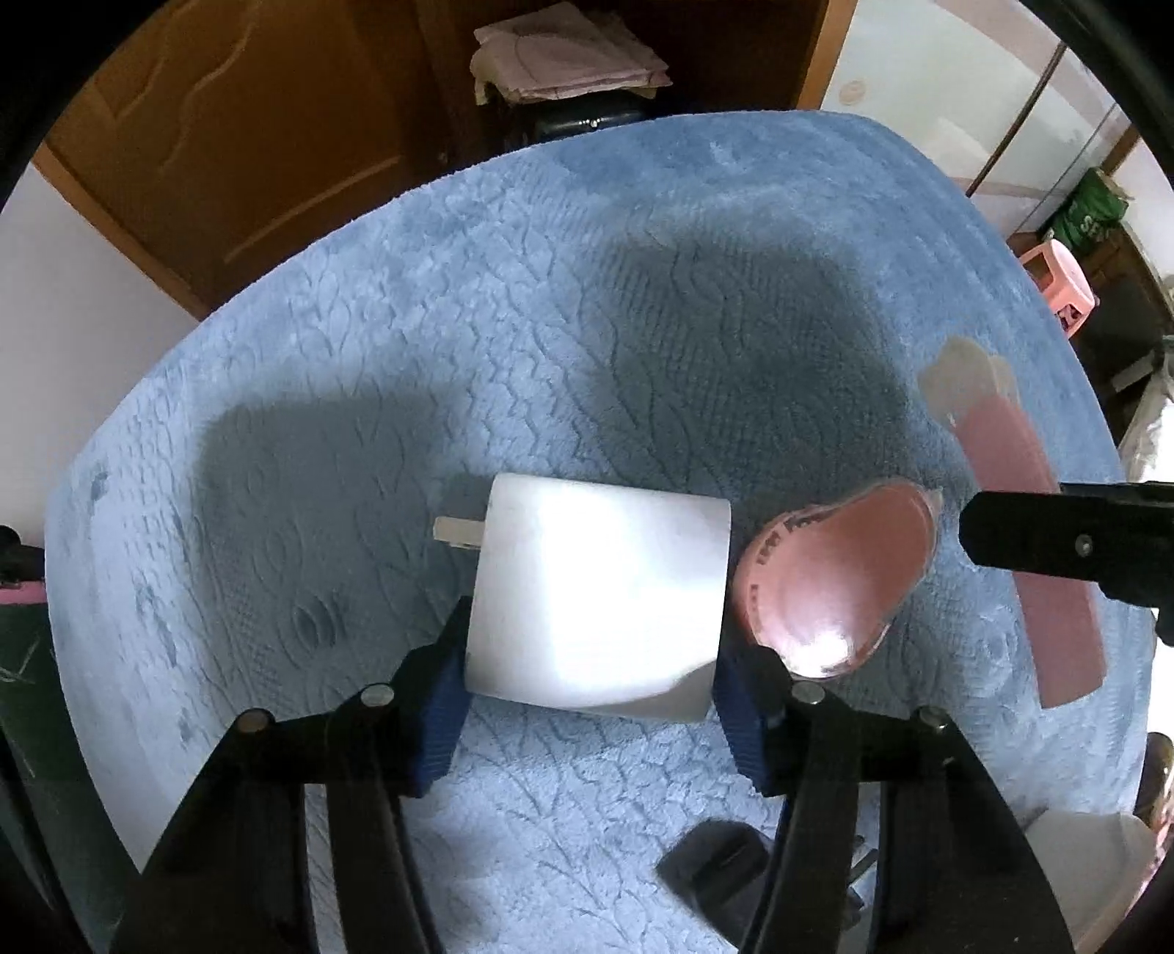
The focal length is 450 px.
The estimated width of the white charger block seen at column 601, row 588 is 6cm.
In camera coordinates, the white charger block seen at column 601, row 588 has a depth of 10cm.
